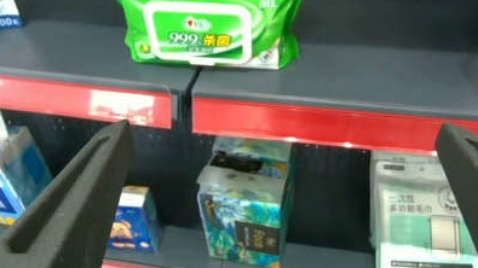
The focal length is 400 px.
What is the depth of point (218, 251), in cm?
70.0
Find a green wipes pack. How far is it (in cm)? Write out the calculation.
Pixel: (211, 12)
Edge pixels: (125, 11), (294, 17)
Apparent span = sqrt((294 - 125)**2 + (17 - 11)**2) = 169 px
True span ~ 18.4 cm
Distance = focal length * true span / apparent span = 400 * 18.4 / 169 = 43.6 cm
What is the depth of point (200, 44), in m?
0.440
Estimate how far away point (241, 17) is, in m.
0.415
